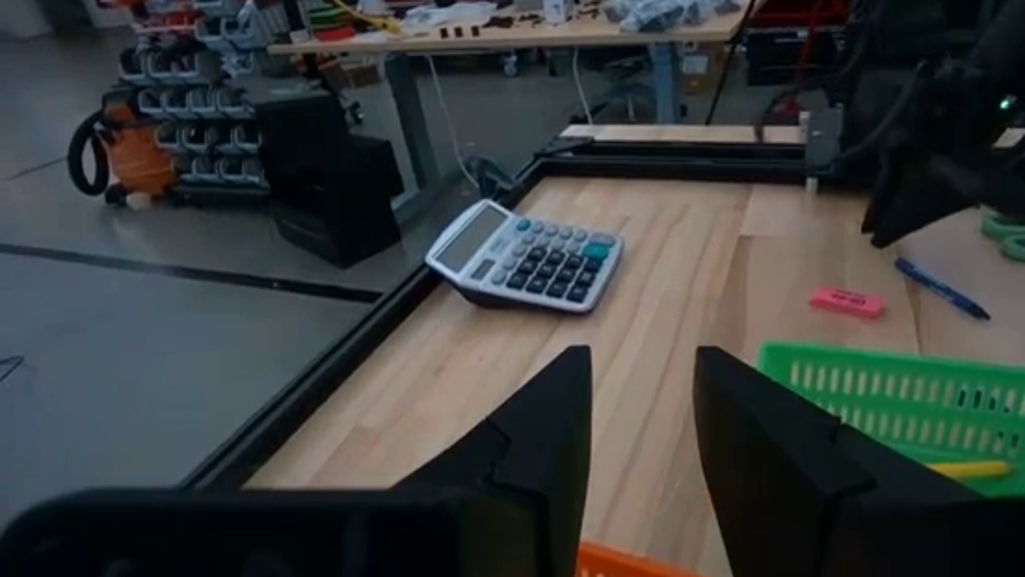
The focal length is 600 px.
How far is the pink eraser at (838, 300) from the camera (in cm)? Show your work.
Physical size ≈ 4.8 cm
Opposite edges: (813, 295), (882, 309)
Size in the image = √((882 - 813)² + (309 - 295)²) = 70 px
Distance from the camera = focal length · physical size / size in the image = 600 · 4.8 / 70 = 41.1 cm
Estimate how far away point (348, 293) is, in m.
2.184
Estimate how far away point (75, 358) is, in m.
2.038
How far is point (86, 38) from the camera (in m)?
5.197
